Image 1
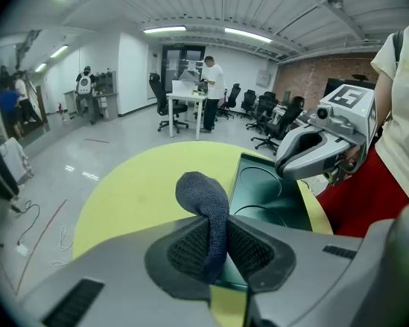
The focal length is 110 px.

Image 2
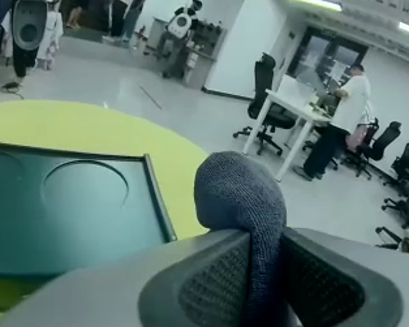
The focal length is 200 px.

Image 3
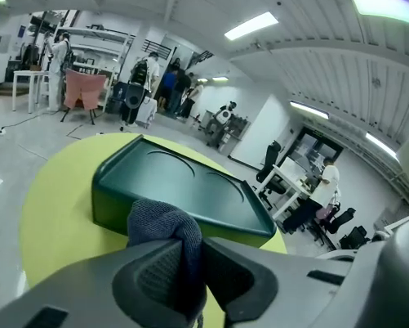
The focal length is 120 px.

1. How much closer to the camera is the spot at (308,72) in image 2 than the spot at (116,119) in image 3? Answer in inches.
19.8
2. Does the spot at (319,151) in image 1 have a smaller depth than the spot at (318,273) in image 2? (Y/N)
N.
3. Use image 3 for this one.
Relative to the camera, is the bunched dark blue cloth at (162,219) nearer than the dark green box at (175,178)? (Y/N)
Y.
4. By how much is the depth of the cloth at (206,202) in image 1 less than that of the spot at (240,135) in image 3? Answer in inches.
149.8
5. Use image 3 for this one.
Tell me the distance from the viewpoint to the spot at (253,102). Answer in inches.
150.5
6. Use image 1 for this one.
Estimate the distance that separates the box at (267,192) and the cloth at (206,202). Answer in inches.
5.3
